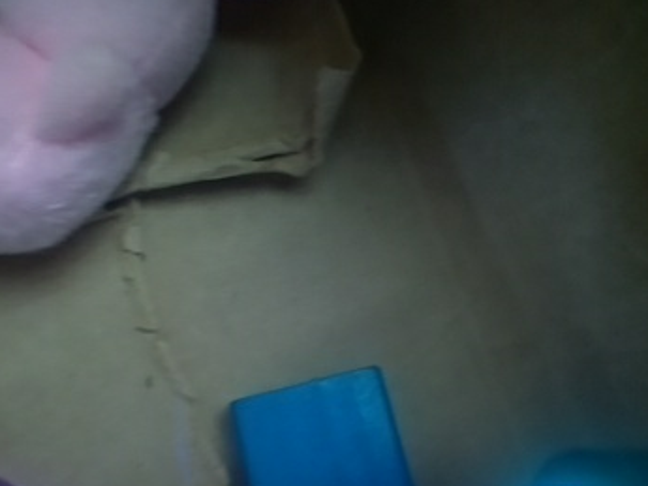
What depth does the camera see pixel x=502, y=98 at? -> 12.6cm
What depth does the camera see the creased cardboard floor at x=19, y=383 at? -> 12.1cm
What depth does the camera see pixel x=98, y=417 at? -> 12.4cm
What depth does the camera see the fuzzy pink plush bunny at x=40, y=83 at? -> 9.5cm
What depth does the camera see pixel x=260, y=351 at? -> 13.3cm
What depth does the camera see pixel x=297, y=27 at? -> 12.4cm
